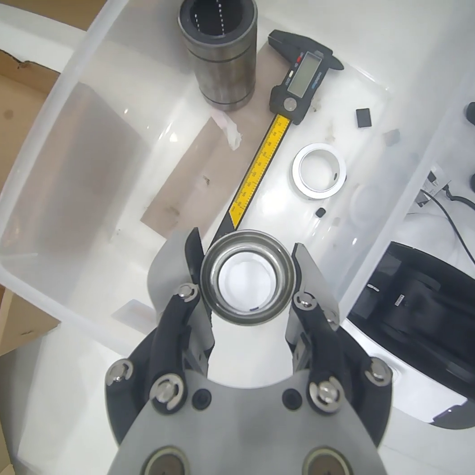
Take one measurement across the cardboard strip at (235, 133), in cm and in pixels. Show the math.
True span ≈ 20.1 cm
Edges: (165, 237), (285, 61)
Apparent span = √((285 - 165)² + (237 - 61)²) = 213 px
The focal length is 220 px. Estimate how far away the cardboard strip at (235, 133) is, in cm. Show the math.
Distance = focal length × true span / apparent span = 220 × 20.1 / 213 = 20.8 cm
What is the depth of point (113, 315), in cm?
12.9
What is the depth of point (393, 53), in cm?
19.5
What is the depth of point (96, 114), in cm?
13.3
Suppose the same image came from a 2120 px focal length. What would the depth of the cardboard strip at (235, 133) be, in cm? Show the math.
Distance = focal length × true span / apparent span = 2120 × 20.1 / 213 = 200.1 cm
